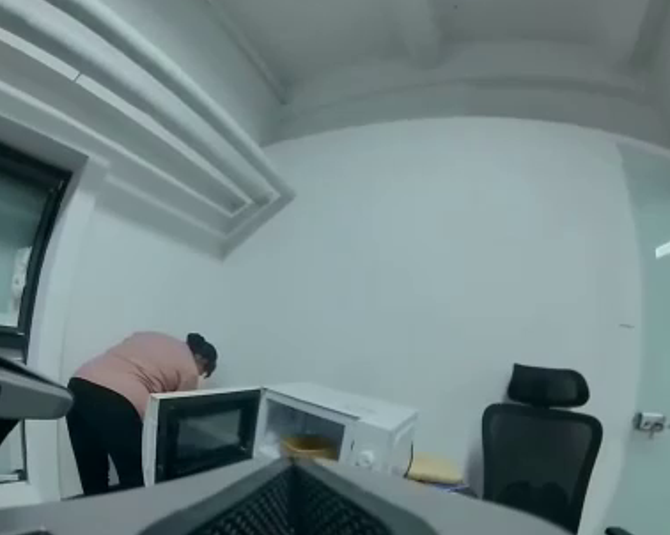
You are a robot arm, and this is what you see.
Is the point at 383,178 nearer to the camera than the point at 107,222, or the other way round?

the point at 107,222

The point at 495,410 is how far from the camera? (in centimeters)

84.1 cm

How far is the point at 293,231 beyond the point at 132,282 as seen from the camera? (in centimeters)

46.4 cm

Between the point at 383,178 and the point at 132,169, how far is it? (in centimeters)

134.3 cm

